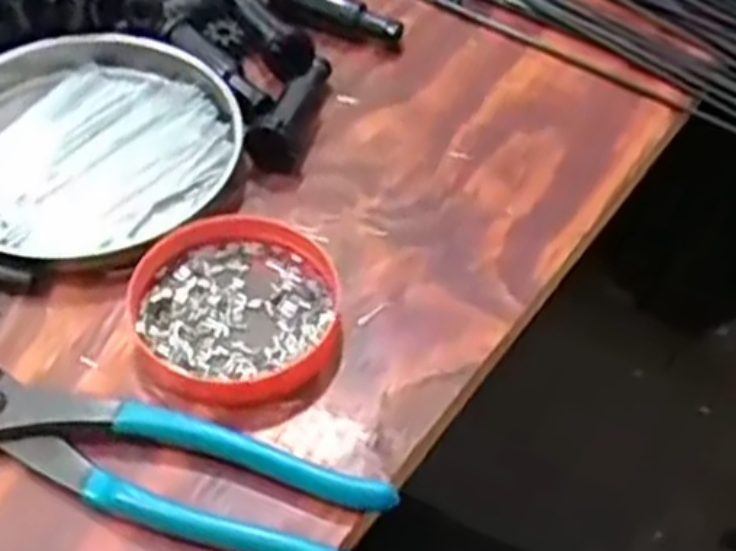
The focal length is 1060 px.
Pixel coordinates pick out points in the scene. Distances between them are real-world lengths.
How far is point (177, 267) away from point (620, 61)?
243mm

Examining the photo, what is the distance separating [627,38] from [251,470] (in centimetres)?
30.2

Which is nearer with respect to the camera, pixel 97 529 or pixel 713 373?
pixel 97 529

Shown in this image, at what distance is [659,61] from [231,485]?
30.2 cm

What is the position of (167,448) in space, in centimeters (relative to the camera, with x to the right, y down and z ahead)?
(-7.2, 6.2, 37.6)

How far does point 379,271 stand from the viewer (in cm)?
44.0

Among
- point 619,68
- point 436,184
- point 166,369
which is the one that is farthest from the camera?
point 619,68

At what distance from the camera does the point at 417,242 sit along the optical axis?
450 mm

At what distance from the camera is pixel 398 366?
410 mm

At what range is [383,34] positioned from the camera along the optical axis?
0.54 meters

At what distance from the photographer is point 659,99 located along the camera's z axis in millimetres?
514

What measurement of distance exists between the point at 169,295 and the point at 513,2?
0.829 ft

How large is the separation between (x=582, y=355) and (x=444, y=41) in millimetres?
812

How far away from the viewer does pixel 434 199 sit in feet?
1.53

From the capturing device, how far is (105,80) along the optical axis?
51.6 centimetres

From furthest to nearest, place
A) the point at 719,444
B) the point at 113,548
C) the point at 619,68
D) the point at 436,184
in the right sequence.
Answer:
the point at 719,444 → the point at 619,68 → the point at 436,184 → the point at 113,548

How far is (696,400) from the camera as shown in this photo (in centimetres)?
132.2

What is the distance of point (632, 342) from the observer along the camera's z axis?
132.0 cm

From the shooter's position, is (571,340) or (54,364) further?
(571,340)

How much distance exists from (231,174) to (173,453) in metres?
0.15

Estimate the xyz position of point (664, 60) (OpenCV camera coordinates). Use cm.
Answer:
(14.4, -10.5, 52.4)

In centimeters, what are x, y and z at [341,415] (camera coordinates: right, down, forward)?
(-1.0, 5.2, 39.2)

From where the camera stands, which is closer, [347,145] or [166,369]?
[166,369]
